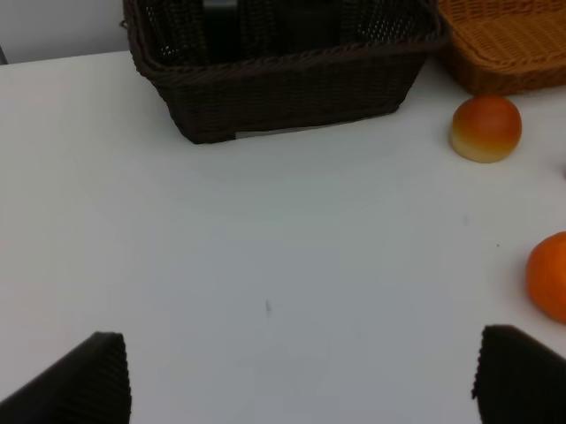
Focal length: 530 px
Input: Any idea how far the spot at 455,98 is from the spot at 447,184? Use inches.
Output: 5.2 inches.
Input: Give me the range from the camera to the spot at 544,103. Use inches.
Output: 23.4 inches.
Input: Calculate the distance from the spot at 539,393 to the spot at 229,321. Use inches.
Output: 13.1 inches.
Input: Between the spot at 544,103 and the spot at 350,274, what's the distance? Use inches.
Output: 12.7 inches.
Input: What depth would a depth sensor at the camera report for the spot at 455,98? Use inches.
Output: 23.4 inches.
Input: What is the distance between the camera and the spot at 447,184? Use inches.
Output: 20.2 inches.
Input: Report the depth value at the spot at 350,274. Use inches.
Output: 17.5 inches.
Input: From this vantage point, how far off is the spot at 229,321? Use inches.
Output: 16.3 inches.
